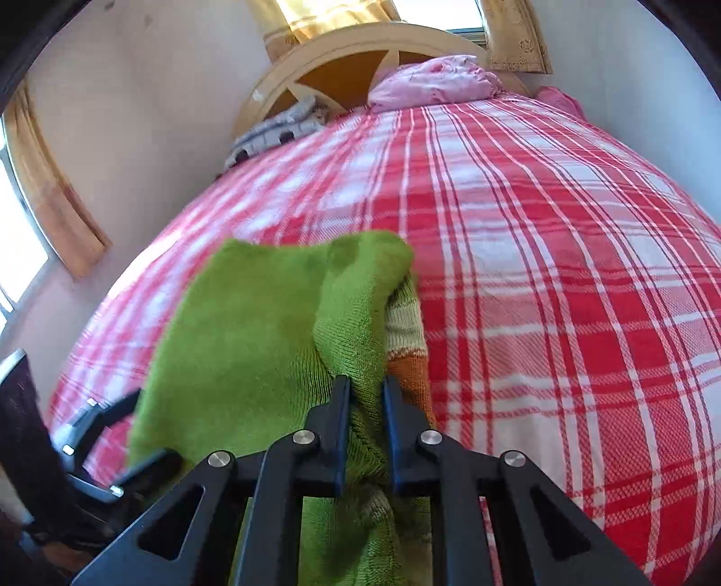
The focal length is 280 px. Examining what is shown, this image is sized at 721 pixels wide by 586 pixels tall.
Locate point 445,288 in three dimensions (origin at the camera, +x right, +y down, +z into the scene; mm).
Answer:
(63, -16, 205)

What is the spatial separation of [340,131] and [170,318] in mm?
853

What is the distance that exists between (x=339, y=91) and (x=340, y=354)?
1619mm

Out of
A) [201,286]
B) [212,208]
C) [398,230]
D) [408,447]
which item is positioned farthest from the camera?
[212,208]

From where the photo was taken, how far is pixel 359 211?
32.3 cm

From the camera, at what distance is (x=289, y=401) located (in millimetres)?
138

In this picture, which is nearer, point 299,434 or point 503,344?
point 299,434

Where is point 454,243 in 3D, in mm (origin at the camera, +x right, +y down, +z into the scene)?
(82, -61, 237)

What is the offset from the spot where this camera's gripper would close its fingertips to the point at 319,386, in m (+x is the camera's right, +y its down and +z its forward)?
(-0.024, 0.003, 0.009)

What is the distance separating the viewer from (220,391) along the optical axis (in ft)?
0.493

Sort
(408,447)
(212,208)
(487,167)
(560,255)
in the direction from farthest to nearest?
(212,208) > (487,167) > (560,255) > (408,447)

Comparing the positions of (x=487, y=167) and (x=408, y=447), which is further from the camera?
(x=487, y=167)

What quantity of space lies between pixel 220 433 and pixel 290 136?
53.87 inches

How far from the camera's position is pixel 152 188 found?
1.374 m

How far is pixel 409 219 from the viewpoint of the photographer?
0.927ft

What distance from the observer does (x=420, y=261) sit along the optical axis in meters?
0.236

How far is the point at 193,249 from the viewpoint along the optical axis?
472mm

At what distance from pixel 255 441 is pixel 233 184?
971 millimetres

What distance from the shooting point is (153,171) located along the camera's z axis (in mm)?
1360

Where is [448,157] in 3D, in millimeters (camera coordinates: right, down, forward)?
(135, -242, 379)

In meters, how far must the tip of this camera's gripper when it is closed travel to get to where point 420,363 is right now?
0.028

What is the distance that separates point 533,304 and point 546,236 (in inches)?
3.26

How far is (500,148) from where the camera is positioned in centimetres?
36.0

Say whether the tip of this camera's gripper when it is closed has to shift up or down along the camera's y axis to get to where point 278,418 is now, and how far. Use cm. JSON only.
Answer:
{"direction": "down", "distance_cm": 2.1}

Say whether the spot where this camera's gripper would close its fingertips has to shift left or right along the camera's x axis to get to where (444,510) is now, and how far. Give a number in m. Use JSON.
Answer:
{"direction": "right", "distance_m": 0.017}

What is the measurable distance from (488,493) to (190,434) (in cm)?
16.8

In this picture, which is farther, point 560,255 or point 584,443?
point 560,255
